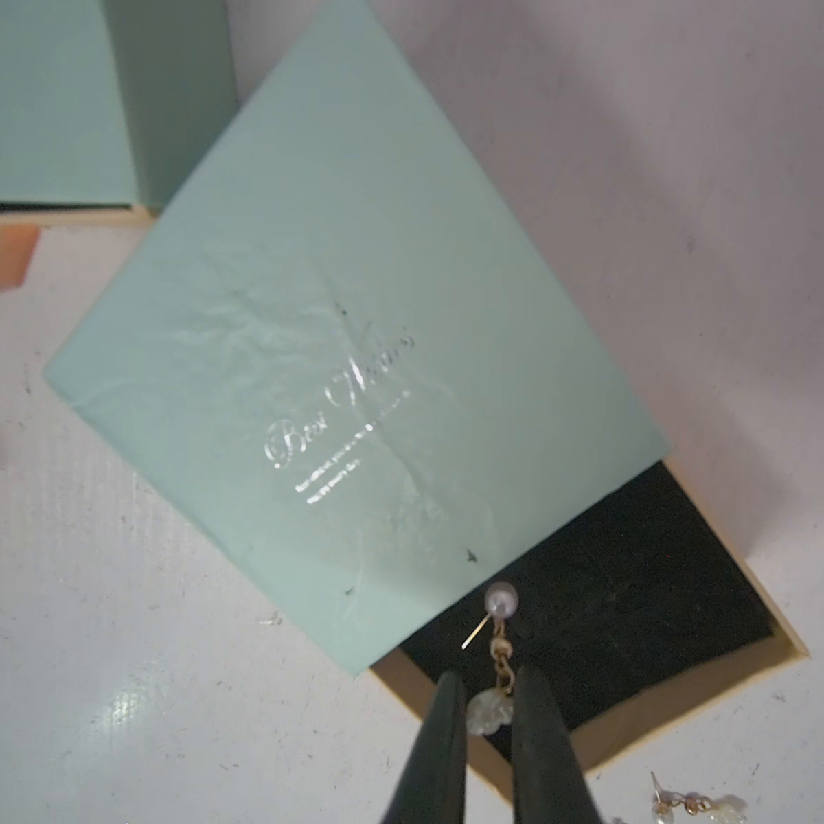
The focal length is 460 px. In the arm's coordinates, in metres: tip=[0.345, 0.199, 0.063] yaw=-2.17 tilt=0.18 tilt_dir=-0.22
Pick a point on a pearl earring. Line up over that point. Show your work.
Pearl earring: pixel (486, 711)
Where the gripper would land: (472, 549)
Gap right in the picture ≈ 0.004 m
Gap up in the picture ≈ -0.026 m
Picture right, in the arm's axes = (cos(yaw), sin(yaw)) = (cos(-2.17), sin(-2.17)) = (-0.564, -0.826)
Picture up, in the arm's axes = (-sin(yaw), cos(yaw)) = (0.826, -0.564)
Move = gap right · picture right + gap up · picture up = 0.004 · (-0.564, -0.826) + (-0.026) · (0.826, -0.564) = (-0.024, 0.011) m
Goal = tip + move = (0.345, 0.199) + (-0.024, 0.011) = (0.321, 0.210) m
Distance to move = √((-0.024)² + 0.011²) = 0.026 m
Lined up before the move (within 0.02 m)? 0.026 ≥ 0.02, so no
